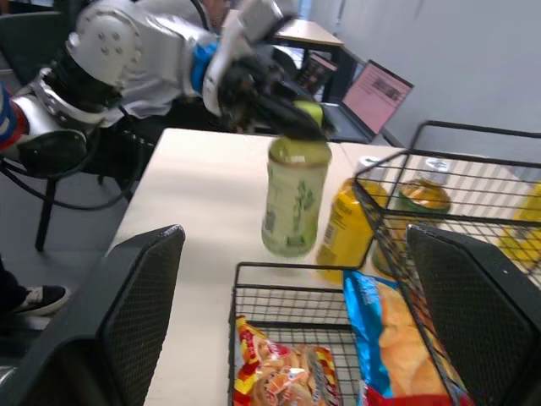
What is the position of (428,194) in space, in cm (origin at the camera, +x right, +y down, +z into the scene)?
(17.0, -1.0, 36.0)

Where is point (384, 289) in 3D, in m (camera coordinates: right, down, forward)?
(0.097, 0.074, 0.286)

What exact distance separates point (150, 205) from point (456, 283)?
462mm

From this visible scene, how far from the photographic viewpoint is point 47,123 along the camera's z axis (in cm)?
31.6

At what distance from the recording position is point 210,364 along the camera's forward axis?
0.30 m

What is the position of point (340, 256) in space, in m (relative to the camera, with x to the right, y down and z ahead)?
(0.078, 0.060, 0.381)

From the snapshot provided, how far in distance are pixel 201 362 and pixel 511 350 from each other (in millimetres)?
293

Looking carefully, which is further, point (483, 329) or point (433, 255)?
point (433, 255)

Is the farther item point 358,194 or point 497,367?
point 358,194

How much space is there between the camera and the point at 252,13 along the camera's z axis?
25.2 cm

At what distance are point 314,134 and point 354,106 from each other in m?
1.06

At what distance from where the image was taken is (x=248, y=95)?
0.27 m

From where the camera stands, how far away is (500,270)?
0.07m

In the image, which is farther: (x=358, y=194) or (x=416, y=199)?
(x=416, y=199)

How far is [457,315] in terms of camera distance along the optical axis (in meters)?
0.08

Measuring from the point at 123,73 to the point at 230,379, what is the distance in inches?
11.03

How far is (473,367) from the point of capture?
2.82 inches

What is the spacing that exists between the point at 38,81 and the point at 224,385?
332 mm

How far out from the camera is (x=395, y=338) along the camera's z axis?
0.836ft

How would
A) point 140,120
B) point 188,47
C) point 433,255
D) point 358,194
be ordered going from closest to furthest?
point 433,255 < point 358,194 < point 188,47 < point 140,120

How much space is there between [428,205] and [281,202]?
164mm

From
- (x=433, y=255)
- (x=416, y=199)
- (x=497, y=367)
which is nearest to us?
(x=497, y=367)

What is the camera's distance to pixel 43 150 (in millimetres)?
319
